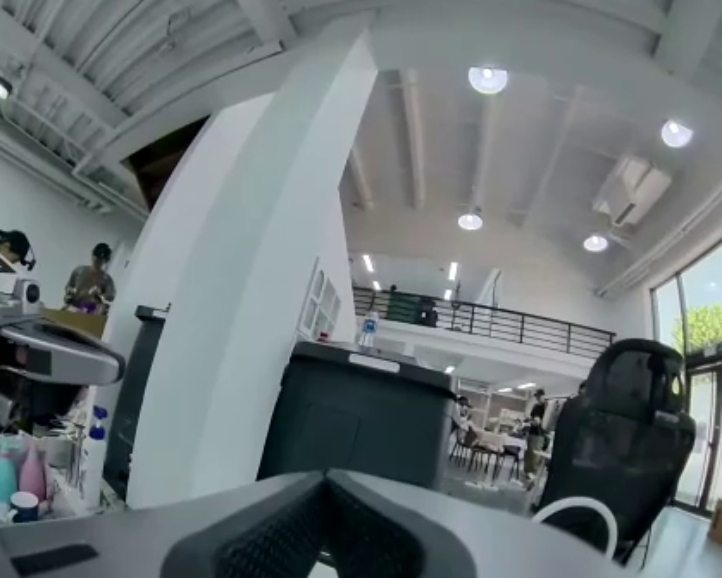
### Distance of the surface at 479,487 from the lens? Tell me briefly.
The surface at 479,487 sits about 3.4 m away.

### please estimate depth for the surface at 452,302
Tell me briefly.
Its depth is about 6.7 m.

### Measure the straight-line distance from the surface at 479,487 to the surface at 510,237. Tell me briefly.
roughly 5.7 m

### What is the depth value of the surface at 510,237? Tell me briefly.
The camera is 6.4 m from the surface at 510,237.

